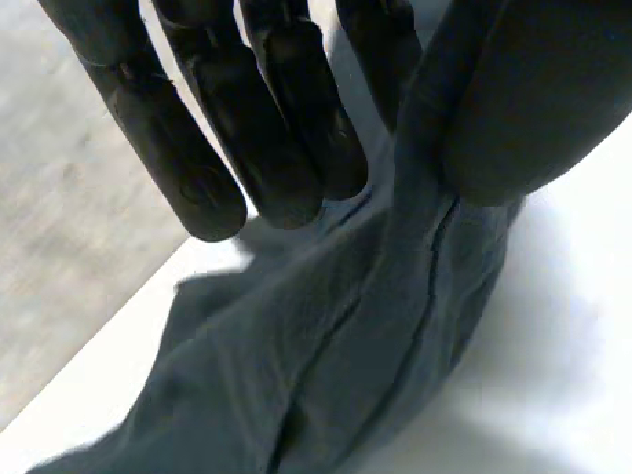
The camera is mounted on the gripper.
Input: Tell me if pixel (102, 396) is nearer to the camera than 100 cm. True or false?
Output: True
Input: Tell me if pixel (137, 387) is nearer to the camera than 90 cm. True or false?
Output: True
Input: Tell me if pixel (18, 182) is nearer to the camera than 45 cm. True or false?
Output: False
